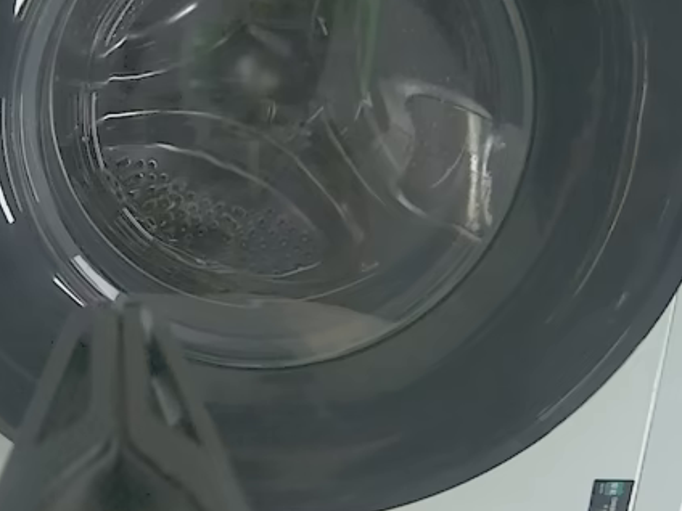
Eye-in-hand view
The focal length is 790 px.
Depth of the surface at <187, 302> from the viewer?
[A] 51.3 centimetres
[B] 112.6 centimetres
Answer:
A
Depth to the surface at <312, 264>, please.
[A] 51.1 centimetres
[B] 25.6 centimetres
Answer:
A
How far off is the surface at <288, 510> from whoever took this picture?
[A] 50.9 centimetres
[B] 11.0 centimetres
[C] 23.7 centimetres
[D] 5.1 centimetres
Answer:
A
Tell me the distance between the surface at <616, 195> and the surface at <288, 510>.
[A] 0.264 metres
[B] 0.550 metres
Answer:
A
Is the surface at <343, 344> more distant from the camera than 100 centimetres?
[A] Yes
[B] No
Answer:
B
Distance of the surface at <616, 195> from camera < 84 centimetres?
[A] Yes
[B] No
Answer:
A
